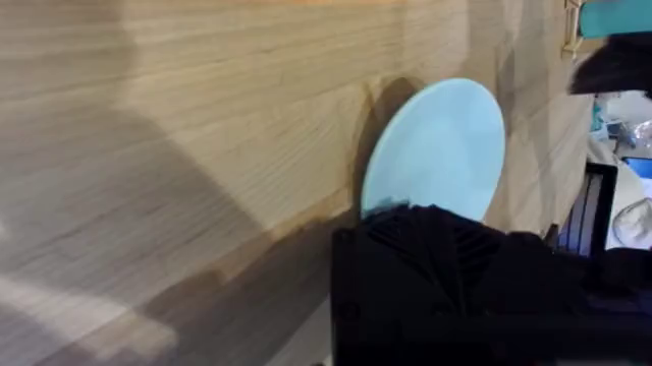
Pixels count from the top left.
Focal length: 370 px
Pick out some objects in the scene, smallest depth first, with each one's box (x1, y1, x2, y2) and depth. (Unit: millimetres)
teal object: [361, 78, 505, 221], 188 mm
black rack: [549, 163, 617, 257], 1451 mm

